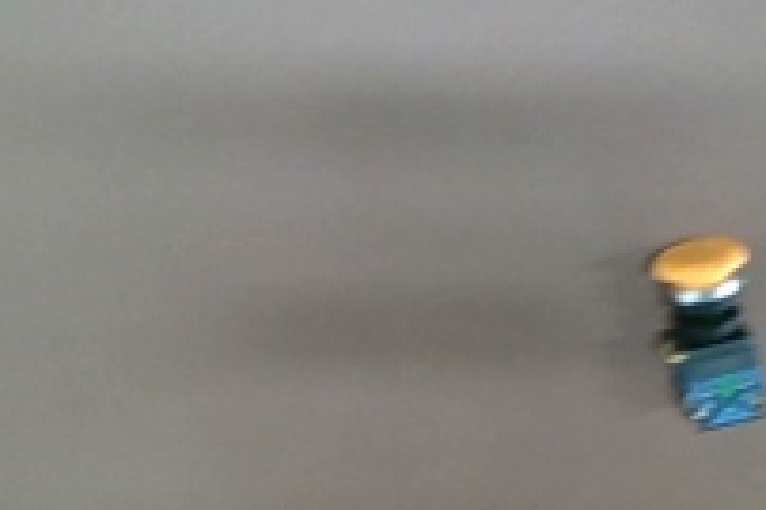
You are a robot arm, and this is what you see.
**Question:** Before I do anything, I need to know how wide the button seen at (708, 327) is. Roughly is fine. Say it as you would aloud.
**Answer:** Four centimetres

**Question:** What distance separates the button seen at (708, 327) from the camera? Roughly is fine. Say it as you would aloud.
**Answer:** Forty-nine centimetres

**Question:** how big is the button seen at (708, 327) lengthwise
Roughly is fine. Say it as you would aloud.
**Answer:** Nine centimetres

